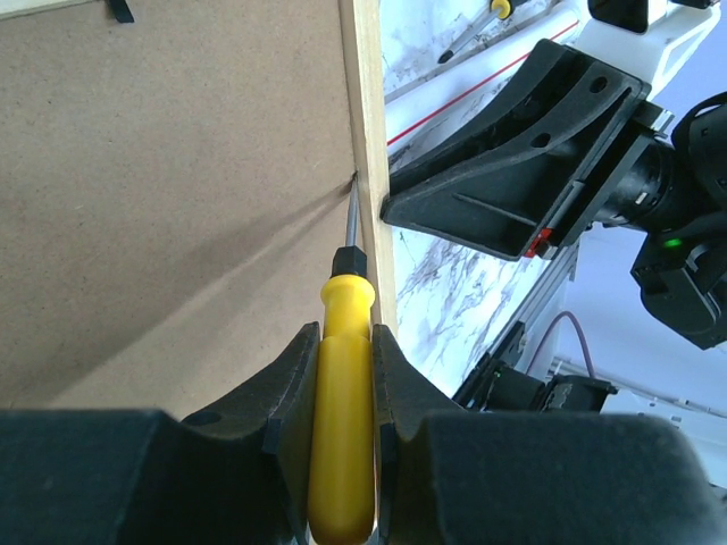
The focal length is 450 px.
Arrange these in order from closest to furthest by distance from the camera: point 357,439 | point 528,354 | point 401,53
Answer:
1. point 357,439
2. point 401,53
3. point 528,354

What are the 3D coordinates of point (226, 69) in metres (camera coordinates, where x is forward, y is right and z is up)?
(0.139, -0.044, 0.066)

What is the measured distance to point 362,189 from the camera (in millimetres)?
211

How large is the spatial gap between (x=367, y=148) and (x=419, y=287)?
0.185 meters

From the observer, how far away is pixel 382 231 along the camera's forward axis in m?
0.229

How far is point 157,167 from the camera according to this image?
132 mm

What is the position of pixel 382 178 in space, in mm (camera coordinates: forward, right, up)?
(213, 7, 47)

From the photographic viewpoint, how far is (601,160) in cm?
22.2

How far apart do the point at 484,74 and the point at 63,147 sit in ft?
0.848

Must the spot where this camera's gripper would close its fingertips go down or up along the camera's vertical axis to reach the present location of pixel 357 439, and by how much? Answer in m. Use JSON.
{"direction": "down", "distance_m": 0.019}

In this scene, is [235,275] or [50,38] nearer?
[50,38]

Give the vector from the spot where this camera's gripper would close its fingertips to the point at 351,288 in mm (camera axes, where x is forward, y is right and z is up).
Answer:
(-1, 1, 15)

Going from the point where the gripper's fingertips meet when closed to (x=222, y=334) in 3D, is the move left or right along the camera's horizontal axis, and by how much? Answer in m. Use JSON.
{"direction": "left", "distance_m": 0.051}

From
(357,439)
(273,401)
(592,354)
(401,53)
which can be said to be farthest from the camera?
(592,354)

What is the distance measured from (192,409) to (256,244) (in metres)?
0.071

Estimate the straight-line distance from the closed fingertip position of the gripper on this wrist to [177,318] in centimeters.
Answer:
6.1

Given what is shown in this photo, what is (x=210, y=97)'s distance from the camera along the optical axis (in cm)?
13.8

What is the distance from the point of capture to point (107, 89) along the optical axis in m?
0.114

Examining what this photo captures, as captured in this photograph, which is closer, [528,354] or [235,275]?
[235,275]

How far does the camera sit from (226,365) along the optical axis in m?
0.184

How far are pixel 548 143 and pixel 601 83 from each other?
3.6 centimetres

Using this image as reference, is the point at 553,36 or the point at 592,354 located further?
the point at 592,354

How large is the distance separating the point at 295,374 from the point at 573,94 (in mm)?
187

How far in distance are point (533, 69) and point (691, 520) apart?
0.790 feet

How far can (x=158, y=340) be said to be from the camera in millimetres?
153

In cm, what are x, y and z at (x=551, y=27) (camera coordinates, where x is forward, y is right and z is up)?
(35.4, 14.8, 20.2)

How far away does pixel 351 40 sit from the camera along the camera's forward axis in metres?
0.173
